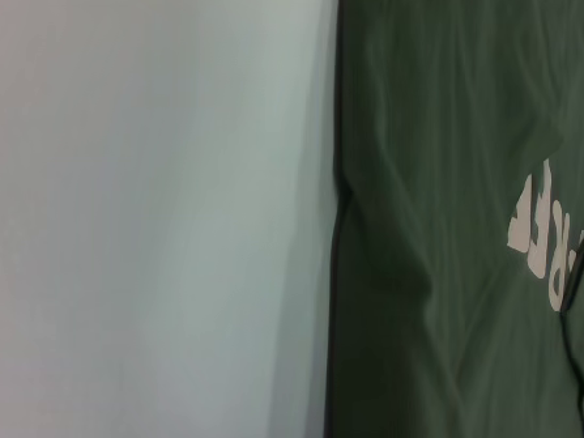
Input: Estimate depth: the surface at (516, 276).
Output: 30.6 cm.
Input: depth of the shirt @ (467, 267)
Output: 25.8 cm.
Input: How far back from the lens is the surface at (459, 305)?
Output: 25.3 cm.
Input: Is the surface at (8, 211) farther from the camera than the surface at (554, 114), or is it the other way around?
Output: The surface at (554, 114).
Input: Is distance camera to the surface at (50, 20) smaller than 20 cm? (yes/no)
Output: Yes.
